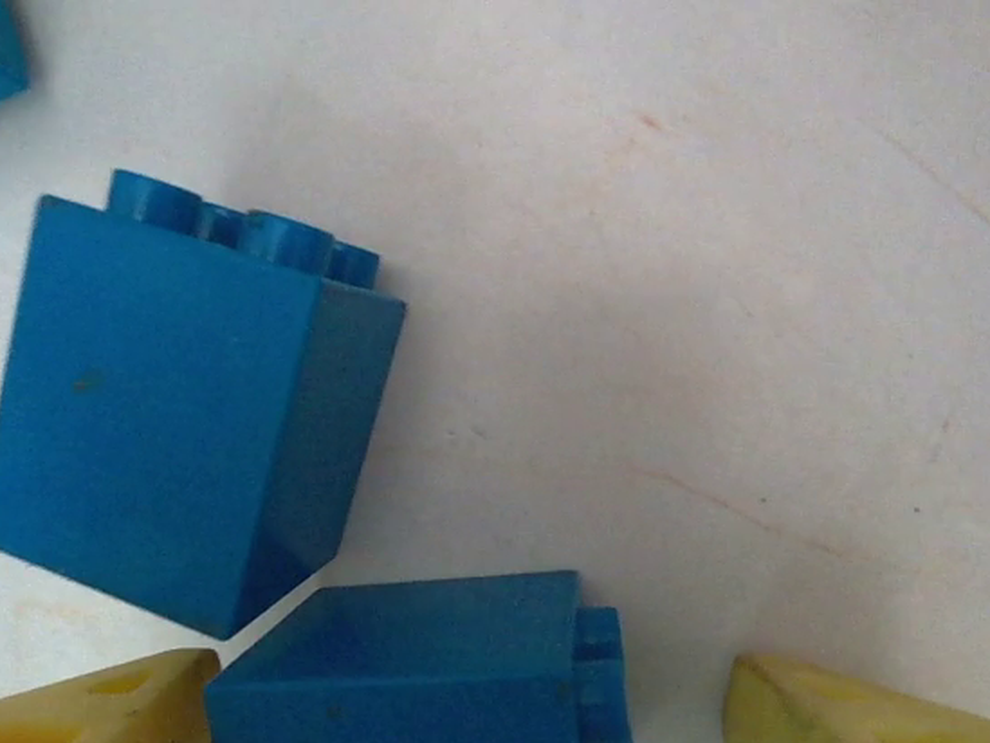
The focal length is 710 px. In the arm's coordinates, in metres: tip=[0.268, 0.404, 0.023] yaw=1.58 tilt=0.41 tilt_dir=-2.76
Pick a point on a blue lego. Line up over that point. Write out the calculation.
Blue lego: pixel (419, 740)
Going straight down, the gripper lands at: (477, 686)
Offset right in the picture: about -0.001 m
Offset up in the picture: about 0.005 m, after correcting for the viewing angle (in raw pixels, the point is below the landing spot)
Picture right, in the arm's axes = (cos(yaw), sin(yaw)) = (cos(1.58), sin(1.58)) = (-0.009, 1.000)
Picture up, in the arm's axes = (-sin(yaw), cos(yaw)) = (-1.000, -0.009)
Move = offset right * picture right + offset up * picture up = -0.001 * (-0.009, 1.000) + 0.005 * (-1.000, -0.009) = (-0.005, -0.001) m
Target = tip + move = (0.268, 0.404) + (-0.005, -0.001) = (0.263, 0.403) m
Length of the move = sqrt((-0.005)^2 + (-0.001)^2) = 0.005 m
Lined up to begin with (within 0.02 m)? 0.005 < 0.02, so yes
